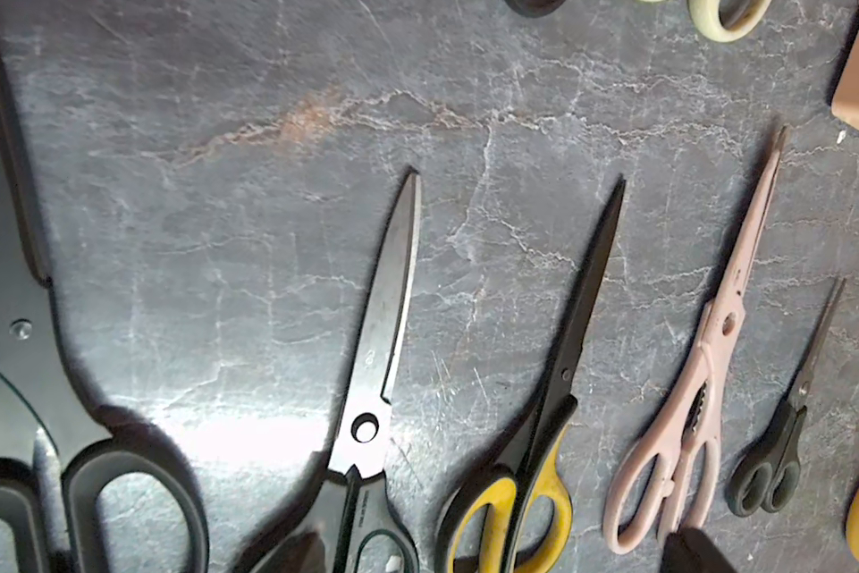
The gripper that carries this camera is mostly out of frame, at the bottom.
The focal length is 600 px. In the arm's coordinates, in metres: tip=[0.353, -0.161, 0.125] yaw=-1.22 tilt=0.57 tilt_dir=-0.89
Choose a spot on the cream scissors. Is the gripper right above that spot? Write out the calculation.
Cream scissors: pixel (681, 437)
Where the gripper would land: (306, 298)
Error right in the image ~ 0.176 m
Error up in the image ~ -0.110 m
Image right, in the arm's axes = (cos(yaw), sin(yaw)) = (cos(-1.22), sin(-1.22)) = (0.344, -0.939)
Image up, in the arm's axes = (-sin(yaw), cos(yaw)) = (0.939, 0.344)
Move = error right * image right + error up * image up = 0.176 * (0.344, -0.939) + (-0.110) * (0.939, 0.344) = (-0.043, -0.203) m
New position = tip + move = (0.353, -0.161) + (-0.043, -0.203) = (0.310, -0.364) m
Length of the move = sqrt((-0.043)**2 + (-0.203)**2) = 0.208 m
Lined up (within 0.02 m)? 0.208 >= 0.02, so no
